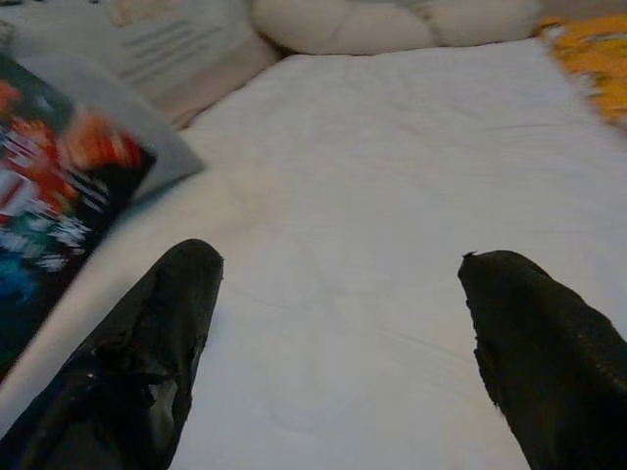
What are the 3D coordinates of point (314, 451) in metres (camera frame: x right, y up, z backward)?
(0.002, -0.151, -0.276)

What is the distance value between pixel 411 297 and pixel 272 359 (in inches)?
5.35

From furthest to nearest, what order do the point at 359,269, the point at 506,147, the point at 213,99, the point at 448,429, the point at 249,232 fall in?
1. the point at 213,99
2. the point at 506,147
3. the point at 249,232
4. the point at 359,269
5. the point at 448,429

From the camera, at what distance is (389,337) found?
1.096ft

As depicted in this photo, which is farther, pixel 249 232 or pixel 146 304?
pixel 249 232

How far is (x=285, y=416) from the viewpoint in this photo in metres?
0.30

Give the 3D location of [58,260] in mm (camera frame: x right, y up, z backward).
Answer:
(-160, -17, -252)

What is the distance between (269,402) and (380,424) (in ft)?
0.28

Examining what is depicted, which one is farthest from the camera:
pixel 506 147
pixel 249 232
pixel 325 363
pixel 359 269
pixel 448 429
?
pixel 506 147

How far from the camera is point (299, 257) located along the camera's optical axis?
16.85 inches

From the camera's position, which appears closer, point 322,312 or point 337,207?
point 322,312

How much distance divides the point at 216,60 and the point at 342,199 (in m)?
0.62

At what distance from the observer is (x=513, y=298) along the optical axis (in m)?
0.08

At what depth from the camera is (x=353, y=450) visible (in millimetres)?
271

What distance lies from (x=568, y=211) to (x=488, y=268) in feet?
1.37

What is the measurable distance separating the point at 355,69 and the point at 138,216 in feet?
2.15

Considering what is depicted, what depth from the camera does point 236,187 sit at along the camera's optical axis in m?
0.56

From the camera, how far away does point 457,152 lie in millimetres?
568

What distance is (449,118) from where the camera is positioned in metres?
0.66

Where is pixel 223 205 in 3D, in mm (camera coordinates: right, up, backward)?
(-117, 38, -529)

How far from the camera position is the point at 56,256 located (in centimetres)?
25.2

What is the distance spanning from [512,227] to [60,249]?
1.346ft

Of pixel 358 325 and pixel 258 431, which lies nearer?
pixel 258 431
